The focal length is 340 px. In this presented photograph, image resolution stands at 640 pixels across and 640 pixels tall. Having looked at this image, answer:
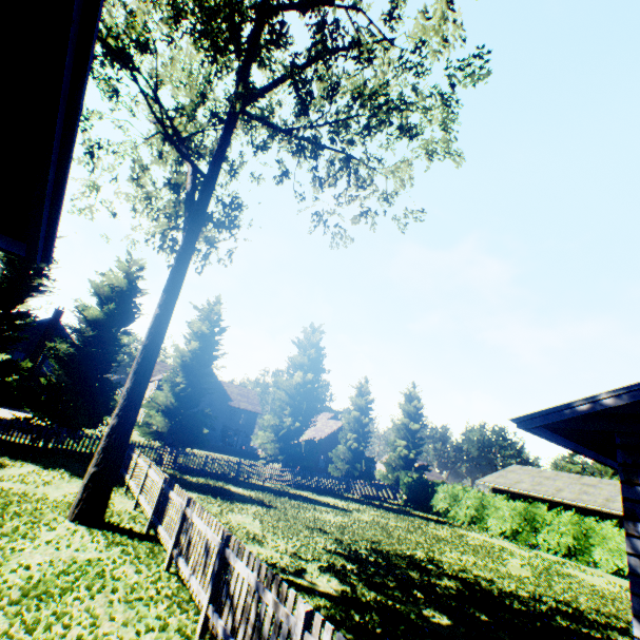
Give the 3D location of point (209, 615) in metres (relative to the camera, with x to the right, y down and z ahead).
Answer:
(-1.76, 4.69, 5.29)

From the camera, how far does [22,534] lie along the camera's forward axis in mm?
7206

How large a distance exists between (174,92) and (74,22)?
15.6 meters

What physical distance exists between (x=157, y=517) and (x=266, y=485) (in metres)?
15.7

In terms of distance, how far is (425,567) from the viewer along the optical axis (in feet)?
39.1

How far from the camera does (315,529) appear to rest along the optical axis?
1370 centimetres

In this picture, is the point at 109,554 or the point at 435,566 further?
the point at 435,566

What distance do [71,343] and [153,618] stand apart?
704 inches

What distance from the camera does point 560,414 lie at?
5500 mm

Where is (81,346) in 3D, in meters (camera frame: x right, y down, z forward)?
(-13.98, 1.57, 19.56)

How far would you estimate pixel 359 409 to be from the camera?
33.6 m

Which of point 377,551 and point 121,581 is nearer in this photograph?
point 121,581

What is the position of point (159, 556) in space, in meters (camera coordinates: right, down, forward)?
(-3.71, 5.46, 7.69)

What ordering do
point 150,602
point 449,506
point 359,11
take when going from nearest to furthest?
point 150,602, point 359,11, point 449,506

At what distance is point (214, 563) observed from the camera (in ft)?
19.0

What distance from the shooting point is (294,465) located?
27.4 m

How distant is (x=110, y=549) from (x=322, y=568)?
18.4ft

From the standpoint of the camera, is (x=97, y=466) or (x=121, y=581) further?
(x=97, y=466)

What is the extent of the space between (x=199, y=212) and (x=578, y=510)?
31.4m

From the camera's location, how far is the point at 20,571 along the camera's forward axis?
5775 mm

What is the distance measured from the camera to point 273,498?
61.8ft

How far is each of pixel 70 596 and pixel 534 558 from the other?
23.2 m

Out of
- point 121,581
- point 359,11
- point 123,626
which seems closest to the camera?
point 123,626
